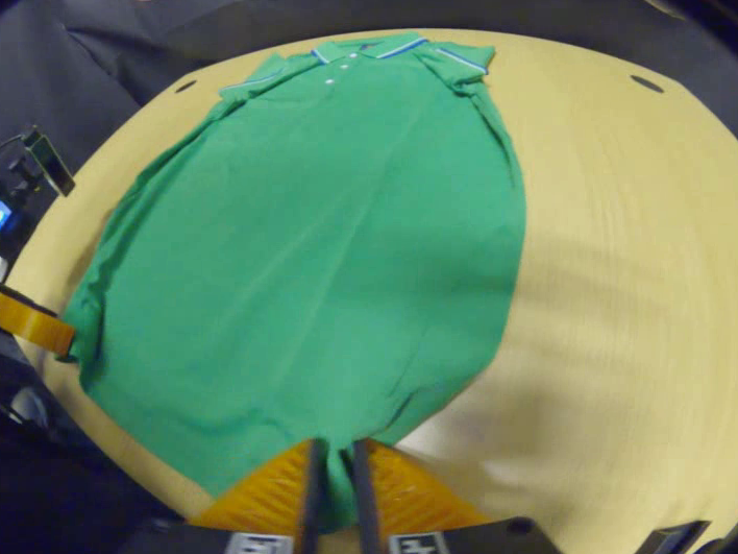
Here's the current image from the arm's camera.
The camera sees the point at 507,514 at a depth of 3.9 inches.
Seen from the camera, the point at 215,337 lies at a depth of 6.9 inches.
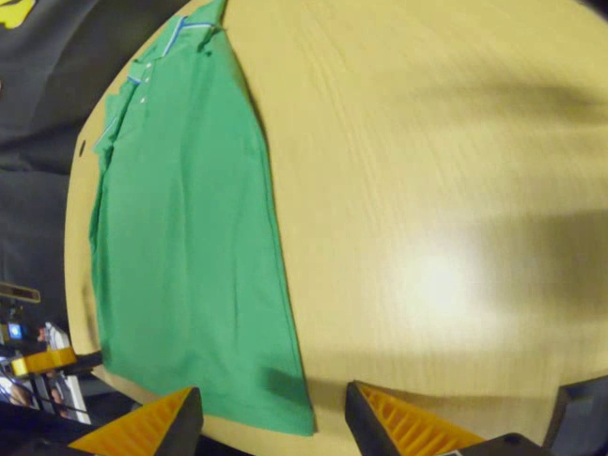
The camera sees the wooden table seen at 468,204 at a depth of 4.5 inches.
Seen from the camera, the point at 108,195 lies at a depth of 15.0 inches.
